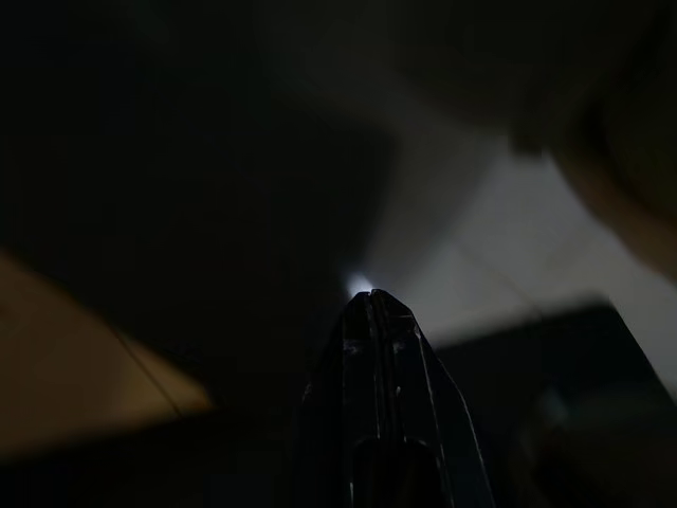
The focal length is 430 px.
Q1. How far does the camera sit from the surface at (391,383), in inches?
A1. 3.0 in

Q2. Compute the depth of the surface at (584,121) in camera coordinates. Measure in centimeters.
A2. 86.1 cm

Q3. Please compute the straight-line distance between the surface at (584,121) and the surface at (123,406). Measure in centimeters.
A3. 106.3 cm

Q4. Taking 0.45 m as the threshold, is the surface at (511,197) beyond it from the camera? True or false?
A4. true

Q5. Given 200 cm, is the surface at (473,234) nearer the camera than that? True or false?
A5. true

